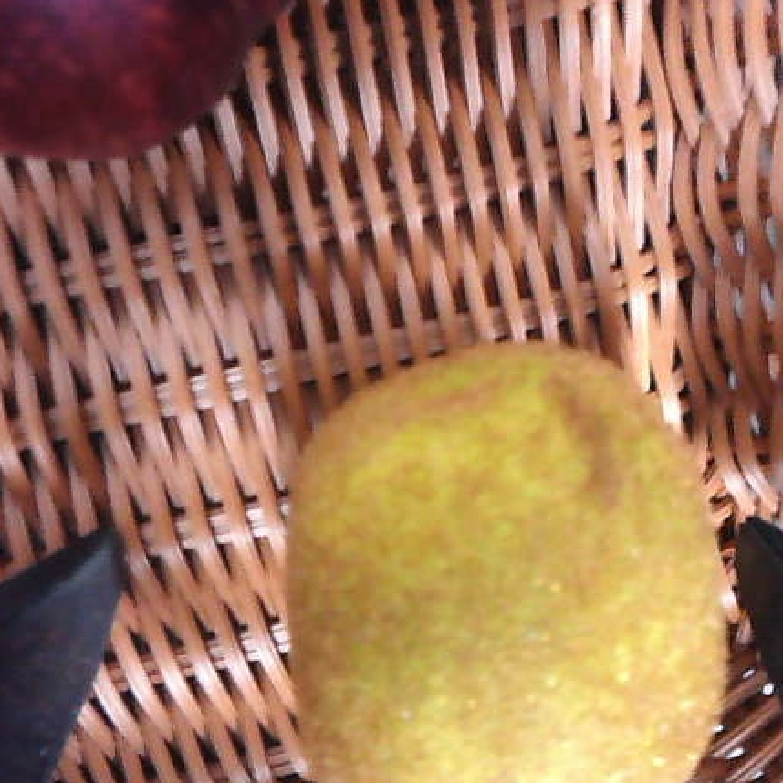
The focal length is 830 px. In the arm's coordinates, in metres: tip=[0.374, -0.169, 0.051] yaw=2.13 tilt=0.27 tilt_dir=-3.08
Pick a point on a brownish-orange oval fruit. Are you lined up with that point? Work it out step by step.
Brownish-orange oval fruit: pixel (506, 570)
Where the gripper would land: (440, 544)
Error right in the image ≈ 0.003 m
Error up in the image ≈ 0.008 m (as if seen from straight overhead; perspective puts the point's pixel below the landing spot)
Image right, in the arm's axes = (cos(yaw), sin(yaw)) = (cos(2.13), sin(2.13)) = (-0.531, 0.848)
Image up, in the arm's axes = (-sin(yaw), cos(yaw)) = (-0.848, -0.531)
Move = error right × image right + error up × image up = 0.003 × (-0.531, 0.848) + 0.008 × (-0.848, -0.531) = (-0.008, -0.002) m
Goal = tip + move = (0.374, -0.169) + (-0.008, -0.002) = (0.366, -0.171) m
Distance to move = √((-0.008)² + (-0.002)²) = 0.008 m
Lined up (within 0.02 m)? 0.008 < 0.02, so yes
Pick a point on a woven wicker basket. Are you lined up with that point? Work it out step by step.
Woven wicker basket: pixel (566, 201)
Where the gripper would land: (440, 544)
Error right in the image ≈ 0.022 m
Error up in the image ≈ 0.051 m
Image right, in the arm's axes = (cos(yaw), sin(yaw)) = (cos(2.13), sin(2.13)) = (-0.531, 0.848)
Image up, in the arm's axes = (-sin(yaw), cos(yaw)) = (-0.848, -0.531)
Move = error right × image right + error up × image up = 0.022 × (-0.531, 0.848) + 0.051 × (-0.848, -0.531) = (-0.055, -0.008) m
Goal = tip + move = (0.374, -0.169) + (-0.055, -0.008) = (0.319, -0.177) m
Distance to move = √((-0.055)² + (-0.008)²) = 0.056 m
Lined up (within 0.02 m)? 0.056 ≥ 0.02, so no
